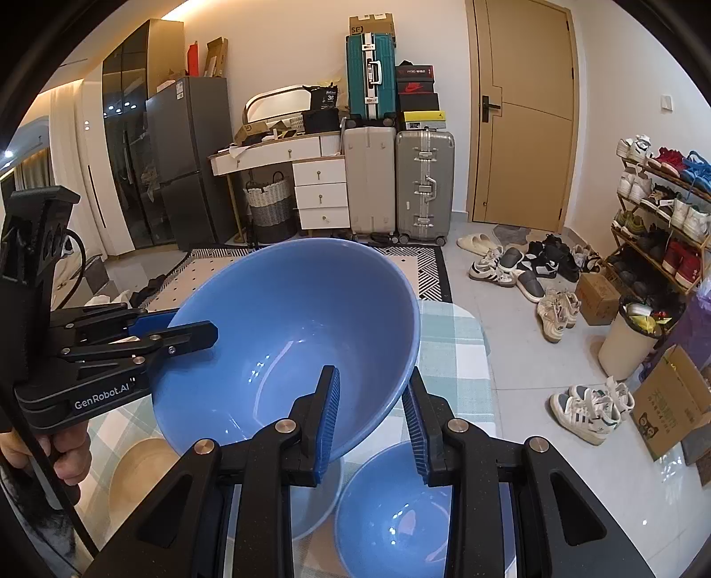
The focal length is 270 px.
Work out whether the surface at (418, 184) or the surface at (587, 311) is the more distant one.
In terms of distance to the camera, between the surface at (418, 184) and the surface at (587, 311) the larger belongs to the surface at (418, 184).

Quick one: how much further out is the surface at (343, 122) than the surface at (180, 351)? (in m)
Along the optical axis, the surface at (343, 122) is offset behind the surface at (180, 351) by 1.22 m.

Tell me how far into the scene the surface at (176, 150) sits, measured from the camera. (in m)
The distance between the camera and the surface at (176, 150) comes out to 1.37 m.

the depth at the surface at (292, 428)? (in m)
Measured from the camera, the surface at (292, 428) is 0.07 m away.

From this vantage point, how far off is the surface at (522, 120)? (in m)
Judging by eye, the surface at (522, 120) is 1.45 m from the camera.

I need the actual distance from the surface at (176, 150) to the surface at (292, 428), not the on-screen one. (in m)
The surface at (176, 150) and the surface at (292, 428) sit about 2.23 m from each other.

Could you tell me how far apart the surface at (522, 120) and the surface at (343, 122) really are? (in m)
Measured in 3D, the distance from the surface at (522, 120) to the surface at (343, 122) is 1.34 m.

